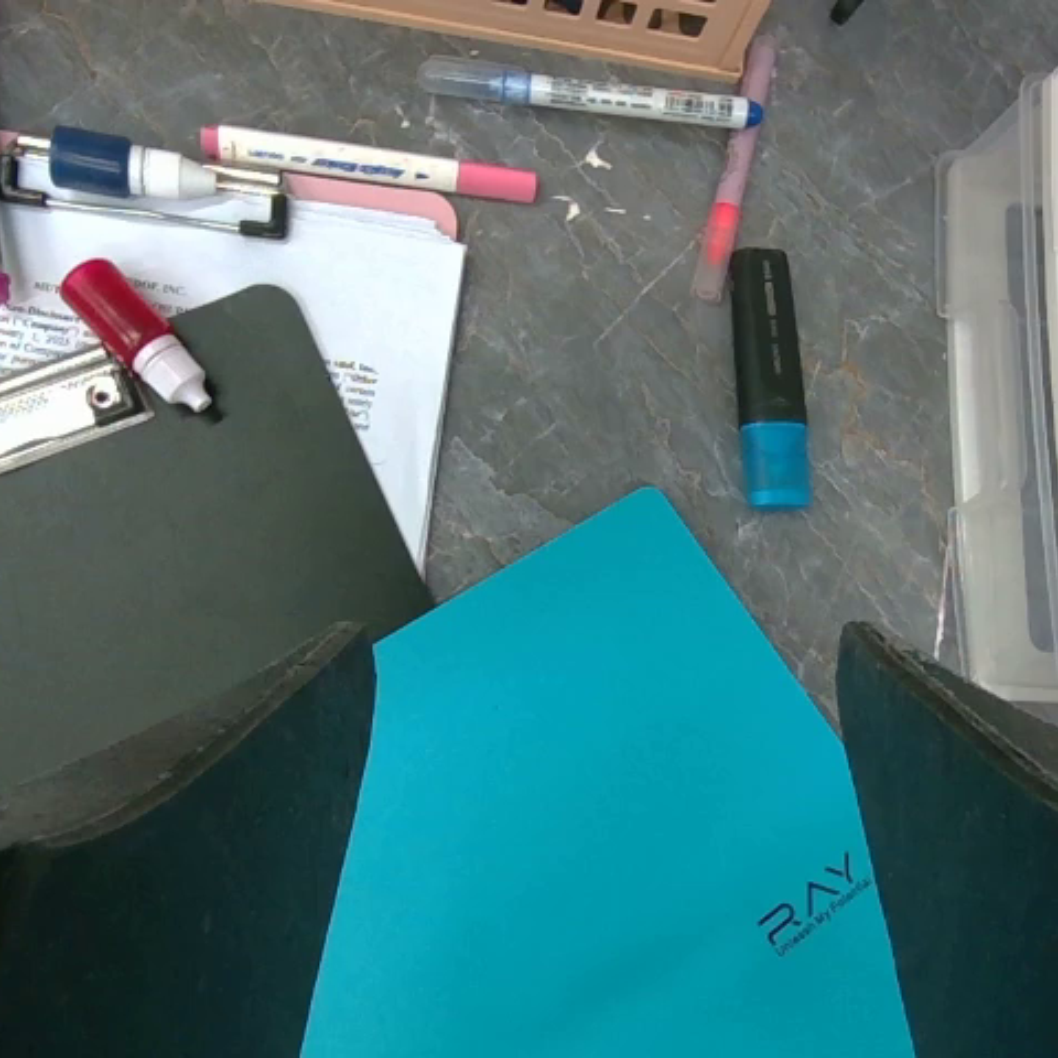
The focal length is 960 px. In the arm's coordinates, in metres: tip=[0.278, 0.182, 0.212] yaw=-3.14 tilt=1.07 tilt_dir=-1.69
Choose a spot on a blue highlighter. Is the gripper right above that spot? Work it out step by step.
Blue highlighter: pixel (765, 375)
Where the gripper would land: (488, 670)
Gap right in the image ≈ 0.104 m
Gap up in the image ≈ 0.114 m
Image right, in the arm's axes = (cos(yaw), sin(yaw)) = (cos(-3.14), sin(-3.14)) = (-1.000, -0.002)
Image up, in the arm's axes = (-sin(yaw), cos(yaw)) = (0.002, -1.000)
Move = gap right × image right + gap up × image up = 0.104 × (-1.000, -0.002) + 0.114 × (0.002, -1.000) = (-0.104, -0.114) m
Goal = tip + move = (0.278, 0.182) + (-0.104, -0.114) = (0.174, 0.068) m
Length of the move = √((-0.104)² + (-0.114)²) = 0.154 m
Lined up (within 0.02 m)? 0.154 ≥ 0.02, so no
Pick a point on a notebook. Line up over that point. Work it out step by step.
Notebook: pixel (567, 884)
Where the gripper would land: (488, 670)
Gap right in the image ≈ 0.026 m
Gap up in the image ≈ -0.069 m
Image right, in the arm's axes = (cos(yaw), sin(yaw)) = (cos(-3.14), sin(-3.14)) = (-1.000, -0.002)
Image up, in the arm's axes = (-sin(yaw), cos(yaw)) = (0.002, -1.000)
Move = gap right × image right + gap up × image up = 0.026 × (-1.000, -0.002) + (-0.069) × (0.002, -1.000) = (-0.026, 0.069) m
Goal = tip + move = (0.278, 0.182) + (-0.026, 0.069) = (0.252, 0.251) m
Length of the move = √((-0.026)² + 0.069²) = 0.074 m
Lined up before the move (within 0.02 m)? 0.074 ≥ 0.02, so no
